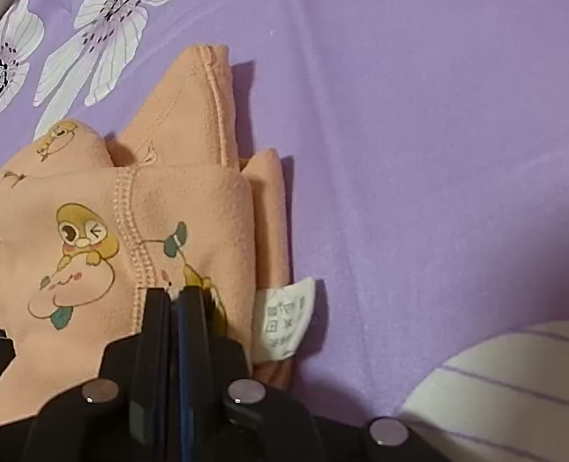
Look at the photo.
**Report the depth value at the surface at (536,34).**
3.6 inches

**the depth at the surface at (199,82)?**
5.7 inches

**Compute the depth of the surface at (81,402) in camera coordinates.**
2.7 inches

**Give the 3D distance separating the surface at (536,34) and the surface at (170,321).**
4.4 inches

